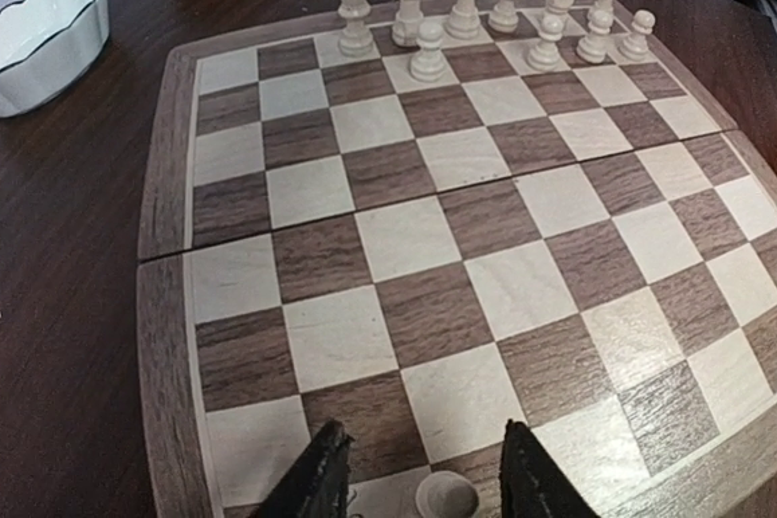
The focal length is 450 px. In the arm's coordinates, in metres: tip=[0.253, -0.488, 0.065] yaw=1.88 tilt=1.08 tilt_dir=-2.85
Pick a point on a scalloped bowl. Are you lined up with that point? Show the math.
Scalloped bowl: pixel (47, 54)
Spot straight below the gripper: (424, 455)
Offset right in the picture ≈ -0.239 m
Offset up in the picture ≈ 0.188 m
Picture right, in the arm's axes = (cos(yaw), sin(yaw)) = (cos(1.88), sin(1.88)) = (-0.304, 0.953)
Picture up, in the arm's axes = (-sin(yaw), cos(yaw)) = (-0.953, -0.304)
Move = offset right × picture right + offset up × picture up = -0.239 × (-0.304, 0.953) + 0.188 × (-0.953, -0.304) = (-0.107, -0.285) m
Goal = tip + move = (0.253, -0.488) + (-0.107, -0.285) = (0.146, -0.773) m
Length of the move = √((-0.107)² + (-0.285)²) = 0.304 m
Lined up (within 0.02 m)? 0.304 ≥ 0.02, so no
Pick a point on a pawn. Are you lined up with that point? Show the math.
Pawn: pixel (428, 67)
Spot straight below the gripper: (424, 455)
Offset right in the picture ≈ 0.002 m
Offset up in the picture ≈ 0.157 m
Picture right, in the arm's axes = (cos(yaw), sin(yaw)) = (cos(1.88), sin(1.88)) = (-0.304, 0.953)
Picture up, in the arm's axes = (-sin(yaw), cos(yaw)) = (-0.953, -0.304)
Move = offset right × picture right + offset up × picture up = 0.002 × (-0.304, 0.953) + 0.157 × (-0.953, -0.304) = (-0.150, -0.046) m
Goal = tip + move = (0.253, -0.488) + (-0.150, -0.046) = (0.103, -0.534) m
Length of the move = √((-0.150)² + (-0.046)²) = 0.157 m
Lined up (within 0.02 m)? 0.157 ≥ 0.02, so no
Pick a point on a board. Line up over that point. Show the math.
Board: pixel (562, 250)
Spot straight below the gripper: (424, 455)
Offset right in the picture ≈ 0.049 m
Offset up in the picture ≈ 0.067 m
Picture right, in the arm's axes = (cos(yaw), sin(yaw)) = (cos(1.88), sin(1.88)) = (-0.304, 0.953)
Picture up, in the arm's axes = (-sin(yaw), cos(yaw)) = (-0.953, -0.304)
Move = offset right × picture right + offset up × picture up = 0.049 × (-0.304, 0.953) + 0.067 × (-0.953, -0.304) = (-0.079, 0.026) m
Goal = tip + move = (0.253, -0.488) + (-0.079, 0.026) = (0.174, -0.462) m
Length of the move = √((-0.079)² + 0.026²) = 0.083 m
Already lined up (within 0.02 m)? 0.083 ≥ 0.02, so no
